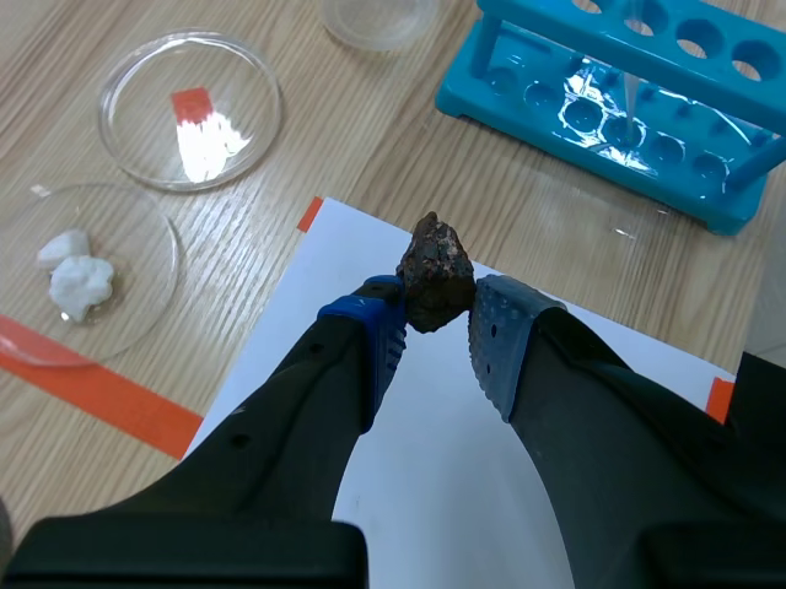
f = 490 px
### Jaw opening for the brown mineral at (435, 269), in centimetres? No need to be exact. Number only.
2

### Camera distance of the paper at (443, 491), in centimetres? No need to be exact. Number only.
20

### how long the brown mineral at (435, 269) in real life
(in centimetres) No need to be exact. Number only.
4

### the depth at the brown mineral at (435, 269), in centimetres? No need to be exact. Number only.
14

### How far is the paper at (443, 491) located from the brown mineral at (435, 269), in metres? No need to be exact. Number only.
0.11

